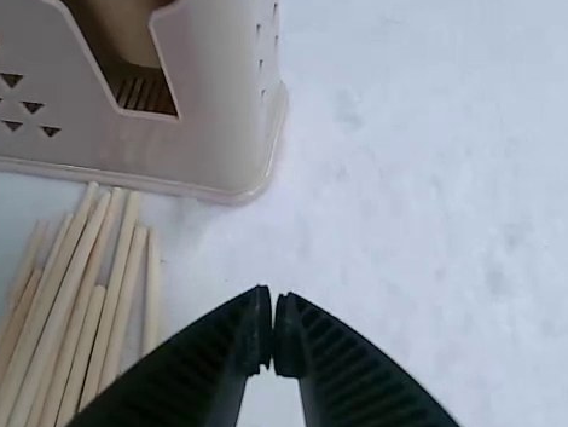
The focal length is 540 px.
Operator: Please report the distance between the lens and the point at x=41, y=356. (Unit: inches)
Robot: About 8.0 in.
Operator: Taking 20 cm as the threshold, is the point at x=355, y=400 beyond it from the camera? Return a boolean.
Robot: false
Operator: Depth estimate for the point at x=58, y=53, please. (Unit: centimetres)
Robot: It's 16.7 cm away.
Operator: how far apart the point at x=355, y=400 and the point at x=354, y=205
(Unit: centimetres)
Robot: My estimate is 14.0 cm.
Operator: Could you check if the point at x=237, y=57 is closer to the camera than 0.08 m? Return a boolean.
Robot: false
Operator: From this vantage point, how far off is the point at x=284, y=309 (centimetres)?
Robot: It's roughly 13.1 cm from the lens.
